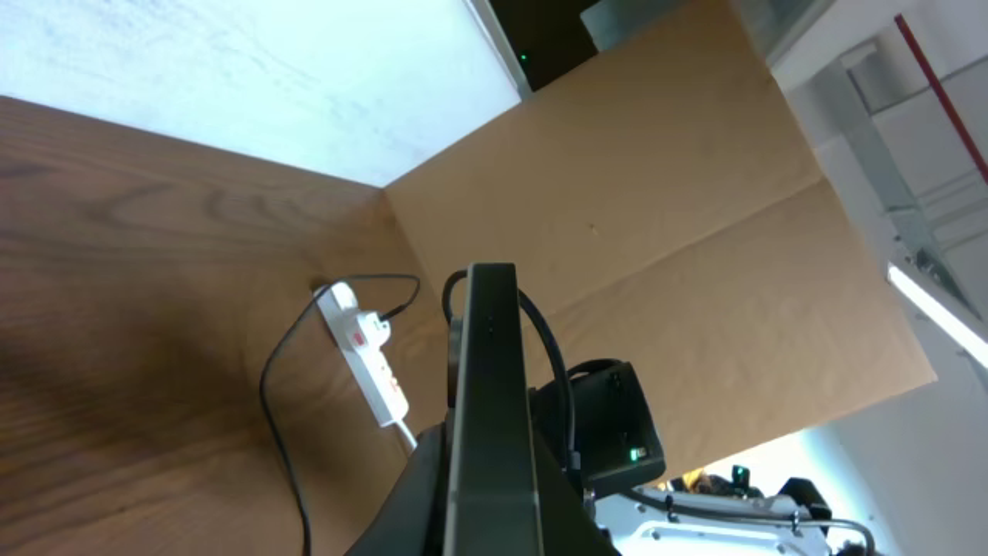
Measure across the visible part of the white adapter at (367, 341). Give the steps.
Actual size ≈ 20.4 cm
Opposite edges: (336, 282), (405, 414)
Size in pixels = sqrt((405 - 336)^2 + (414 - 282)^2) = 149 px
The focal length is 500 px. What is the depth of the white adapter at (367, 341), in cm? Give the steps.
Depth = focal length * actual size / size in pixels = 500 * 20.4 / 149 = 68.5 cm
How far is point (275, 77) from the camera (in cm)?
55.6
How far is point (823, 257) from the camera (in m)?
0.889
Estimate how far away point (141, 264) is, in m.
0.446
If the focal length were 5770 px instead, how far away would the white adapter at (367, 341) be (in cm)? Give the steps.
Depth = focal length * actual size / size in pixels = 5770 * 20.4 / 149 = 790.0 cm
